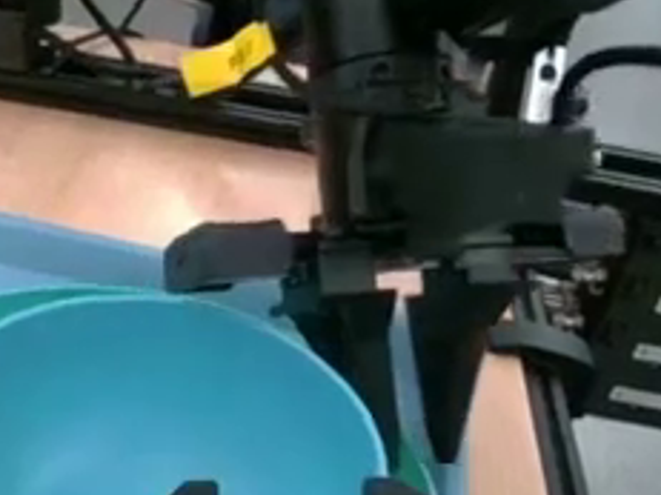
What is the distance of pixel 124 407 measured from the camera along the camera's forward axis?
0.350 meters

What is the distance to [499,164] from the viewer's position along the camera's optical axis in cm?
33.1

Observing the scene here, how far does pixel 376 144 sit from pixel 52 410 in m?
0.154

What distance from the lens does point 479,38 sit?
0.346 meters

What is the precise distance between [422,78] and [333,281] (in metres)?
0.077

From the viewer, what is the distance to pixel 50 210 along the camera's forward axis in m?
0.565

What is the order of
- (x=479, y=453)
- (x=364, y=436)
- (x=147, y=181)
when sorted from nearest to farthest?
(x=364, y=436)
(x=479, y=453)
(x=147, y=181)

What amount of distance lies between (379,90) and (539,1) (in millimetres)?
58

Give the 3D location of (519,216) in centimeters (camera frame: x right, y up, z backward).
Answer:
(6.5, 1.0, -34.3)

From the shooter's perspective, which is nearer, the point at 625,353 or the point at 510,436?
the point at 510,436

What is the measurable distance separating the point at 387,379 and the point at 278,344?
48 millimetres

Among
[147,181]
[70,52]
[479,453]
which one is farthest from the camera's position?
[70,52]

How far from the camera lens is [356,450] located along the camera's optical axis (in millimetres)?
313

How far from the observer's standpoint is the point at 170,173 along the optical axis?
638mm

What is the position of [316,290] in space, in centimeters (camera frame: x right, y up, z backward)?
(-0.6, -1.6, -34.7)

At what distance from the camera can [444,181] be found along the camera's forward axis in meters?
0.331

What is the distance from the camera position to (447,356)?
37.1 centimetres

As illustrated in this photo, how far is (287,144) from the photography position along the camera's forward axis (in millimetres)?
702

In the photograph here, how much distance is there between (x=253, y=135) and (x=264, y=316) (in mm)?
347

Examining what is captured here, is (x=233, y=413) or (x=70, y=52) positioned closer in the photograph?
(x=233, y=413)

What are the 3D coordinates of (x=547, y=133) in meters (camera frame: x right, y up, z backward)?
(0.072, 0.038, -0.336)

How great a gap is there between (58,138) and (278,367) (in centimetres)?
37.7
